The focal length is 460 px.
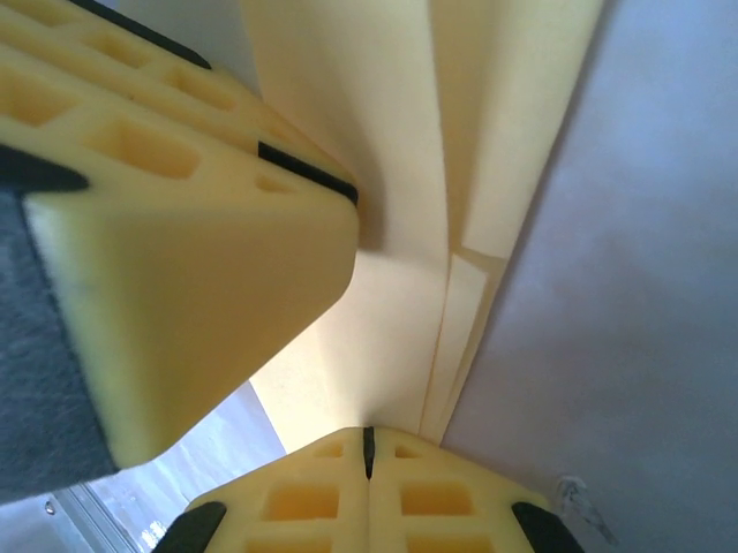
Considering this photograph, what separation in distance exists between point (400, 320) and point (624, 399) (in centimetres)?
3.5

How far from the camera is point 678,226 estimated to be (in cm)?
5.2

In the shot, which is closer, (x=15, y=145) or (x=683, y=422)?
(x=15, y=145)

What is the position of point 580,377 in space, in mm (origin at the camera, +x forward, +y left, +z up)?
(64, -30, -14)

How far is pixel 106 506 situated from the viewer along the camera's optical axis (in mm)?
235

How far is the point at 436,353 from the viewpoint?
77mm

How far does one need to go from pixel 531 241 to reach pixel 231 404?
0.315 ft

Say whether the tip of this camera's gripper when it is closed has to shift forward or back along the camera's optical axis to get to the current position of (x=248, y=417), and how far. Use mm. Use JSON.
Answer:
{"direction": "forward", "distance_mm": 29}

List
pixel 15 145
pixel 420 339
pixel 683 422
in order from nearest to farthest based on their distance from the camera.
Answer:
1. pixel 15 145
2. pixel 683 422
3. pixel 420 339

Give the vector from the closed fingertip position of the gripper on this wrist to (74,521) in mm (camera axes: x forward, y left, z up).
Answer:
(191, 188, -117)

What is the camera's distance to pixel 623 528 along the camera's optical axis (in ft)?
0.221

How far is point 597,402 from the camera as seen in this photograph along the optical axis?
64 mm

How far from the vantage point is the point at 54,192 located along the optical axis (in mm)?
34

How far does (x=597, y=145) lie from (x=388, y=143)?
2.9 centimetres

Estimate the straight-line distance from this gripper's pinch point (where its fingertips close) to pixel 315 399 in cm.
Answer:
1.7

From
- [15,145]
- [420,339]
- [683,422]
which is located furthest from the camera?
[420,339]

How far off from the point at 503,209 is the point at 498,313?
0.016m

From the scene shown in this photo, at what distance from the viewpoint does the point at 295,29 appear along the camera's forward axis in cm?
7.2

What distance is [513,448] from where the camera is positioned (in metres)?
0.075

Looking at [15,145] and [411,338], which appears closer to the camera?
[15,145]

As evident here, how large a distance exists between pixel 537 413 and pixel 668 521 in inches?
0.86

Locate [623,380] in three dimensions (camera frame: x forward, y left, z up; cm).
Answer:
(6.1, -3.4, -1.3)

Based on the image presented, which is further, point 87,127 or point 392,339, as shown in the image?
point 392,339

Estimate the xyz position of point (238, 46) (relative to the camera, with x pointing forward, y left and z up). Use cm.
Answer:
(8.1, 2.4, 4.2)

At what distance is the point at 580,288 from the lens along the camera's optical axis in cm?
6.0

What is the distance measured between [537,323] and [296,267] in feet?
0.117

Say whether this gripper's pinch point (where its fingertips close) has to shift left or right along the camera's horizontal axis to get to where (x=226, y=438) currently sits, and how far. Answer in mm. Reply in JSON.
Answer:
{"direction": "left", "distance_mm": 43}
